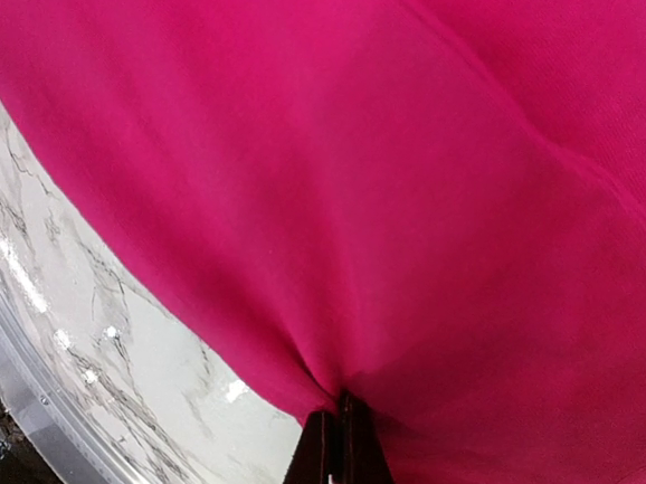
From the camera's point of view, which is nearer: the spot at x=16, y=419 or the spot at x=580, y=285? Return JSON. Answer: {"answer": "spot at x=580, y=285"}
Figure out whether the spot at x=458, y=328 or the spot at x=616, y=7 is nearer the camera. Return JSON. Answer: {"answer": "spot at x=616, y=7"}
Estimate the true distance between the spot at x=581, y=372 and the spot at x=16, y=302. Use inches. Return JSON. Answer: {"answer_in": 12.1}
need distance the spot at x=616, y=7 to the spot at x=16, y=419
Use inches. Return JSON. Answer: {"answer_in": 32.6}
